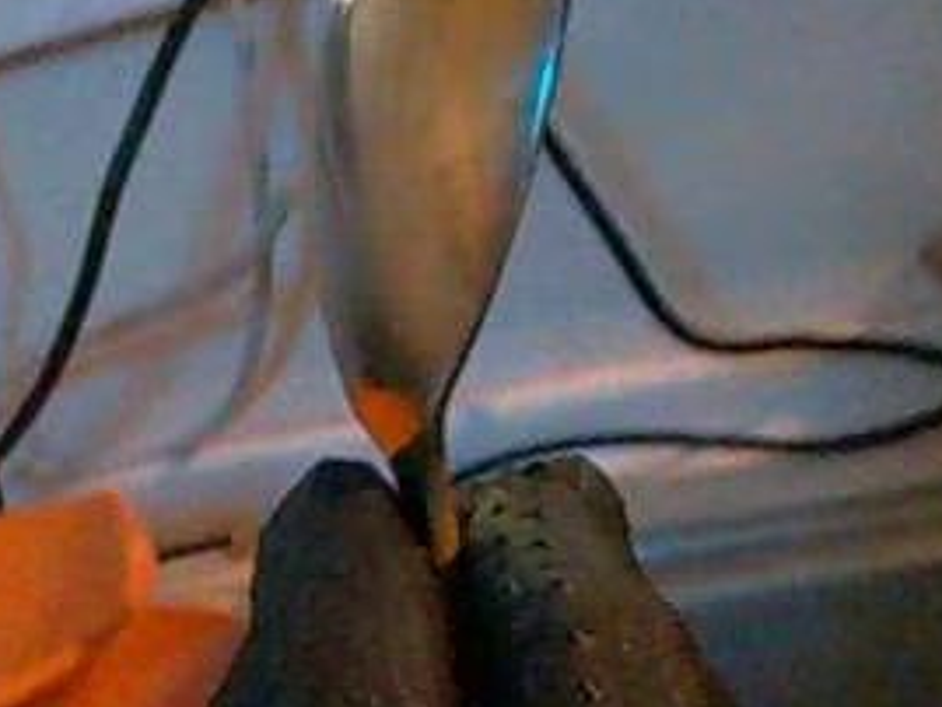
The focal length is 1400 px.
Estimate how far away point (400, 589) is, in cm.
8.1
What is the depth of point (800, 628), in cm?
41.8
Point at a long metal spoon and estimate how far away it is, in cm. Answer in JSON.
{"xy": [449, 15], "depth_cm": 10.3}
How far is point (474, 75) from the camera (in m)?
0.103
